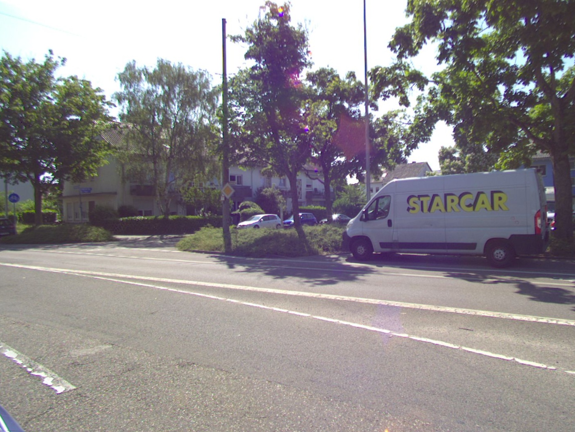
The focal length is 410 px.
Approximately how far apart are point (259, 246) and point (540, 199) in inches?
390

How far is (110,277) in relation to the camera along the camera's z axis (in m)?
10.4

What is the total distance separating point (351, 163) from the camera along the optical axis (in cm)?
2451

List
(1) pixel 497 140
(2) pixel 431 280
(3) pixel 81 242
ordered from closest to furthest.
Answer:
(2) pixel 431 280, (1) pixel 497 140, (3) pixel 81 242

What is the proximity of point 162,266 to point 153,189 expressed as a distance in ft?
85.2

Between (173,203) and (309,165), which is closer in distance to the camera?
(309,165)

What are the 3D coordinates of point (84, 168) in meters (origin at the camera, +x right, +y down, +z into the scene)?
(-13.99, -3.22, 29.70)

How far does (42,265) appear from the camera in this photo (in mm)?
14078

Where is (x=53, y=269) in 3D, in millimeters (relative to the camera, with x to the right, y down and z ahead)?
(-6682, 1484, 12434)

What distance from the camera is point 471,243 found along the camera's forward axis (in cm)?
1053

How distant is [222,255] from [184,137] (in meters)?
18.7

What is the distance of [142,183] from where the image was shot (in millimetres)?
30713

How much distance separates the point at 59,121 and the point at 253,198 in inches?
909

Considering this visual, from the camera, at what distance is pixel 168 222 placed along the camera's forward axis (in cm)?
3188

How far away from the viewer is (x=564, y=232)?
38.8 ft

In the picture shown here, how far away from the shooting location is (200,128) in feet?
108

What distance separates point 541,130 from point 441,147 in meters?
22.6

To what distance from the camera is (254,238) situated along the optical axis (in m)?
17.4

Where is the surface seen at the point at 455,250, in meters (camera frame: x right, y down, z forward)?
(4.54, 0.92, 10.81)

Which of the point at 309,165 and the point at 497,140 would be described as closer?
the point at 497,140

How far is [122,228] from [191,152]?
7.51 meters

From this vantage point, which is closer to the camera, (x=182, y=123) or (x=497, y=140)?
(x=497, y=140)

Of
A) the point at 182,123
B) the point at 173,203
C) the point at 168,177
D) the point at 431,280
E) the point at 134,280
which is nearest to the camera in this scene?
the point at 431,280
